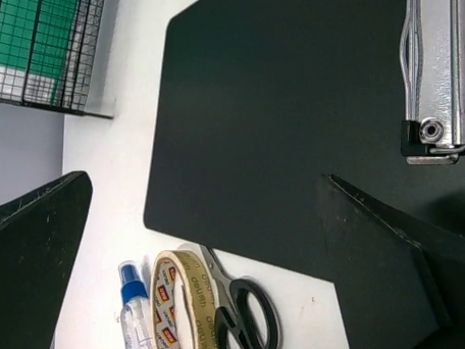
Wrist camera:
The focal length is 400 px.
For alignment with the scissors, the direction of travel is right.
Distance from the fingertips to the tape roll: 16.8 cm.
